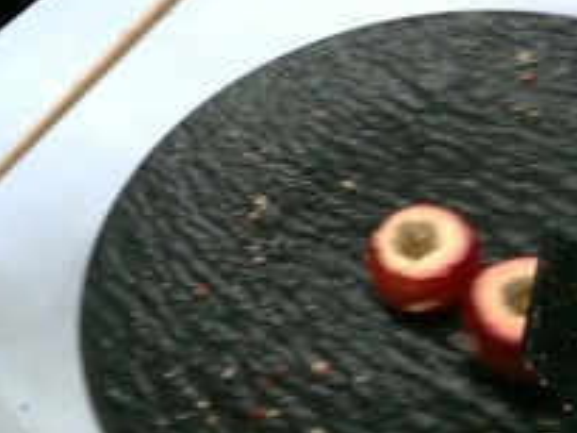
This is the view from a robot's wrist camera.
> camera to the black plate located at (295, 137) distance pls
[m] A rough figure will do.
About 0.25 metres.
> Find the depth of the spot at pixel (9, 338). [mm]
Roughly 243 millimetres from the viewpoint.
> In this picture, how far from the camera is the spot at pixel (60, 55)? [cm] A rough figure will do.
Roughly 40 centimetres from the viewpoint.
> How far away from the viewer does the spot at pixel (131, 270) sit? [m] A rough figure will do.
Roughly 0.22 metres from the viewpoint.
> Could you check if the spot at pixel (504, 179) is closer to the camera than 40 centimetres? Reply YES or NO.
YES
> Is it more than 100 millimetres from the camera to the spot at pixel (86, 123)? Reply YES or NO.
YES
